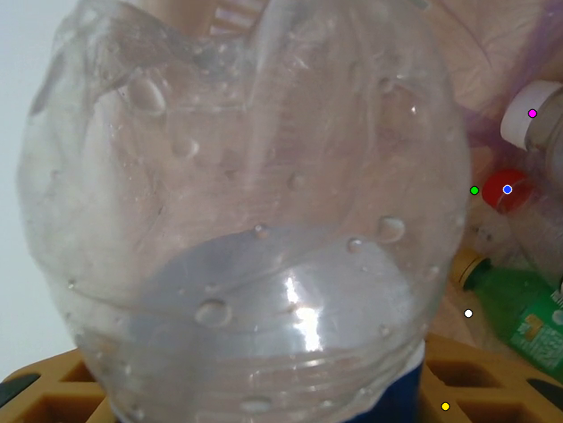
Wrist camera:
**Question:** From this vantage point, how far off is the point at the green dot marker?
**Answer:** Looks like 28.3 centimetres.

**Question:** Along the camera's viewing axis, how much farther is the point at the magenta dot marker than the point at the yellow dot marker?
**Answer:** Something like 14.7 centimetres.

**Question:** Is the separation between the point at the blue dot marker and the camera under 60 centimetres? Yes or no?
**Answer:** Yes.

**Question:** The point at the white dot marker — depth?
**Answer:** Looks like 27.2 centimetres.

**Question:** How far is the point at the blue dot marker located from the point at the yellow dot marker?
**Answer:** It comes to 25.1 centimetres.

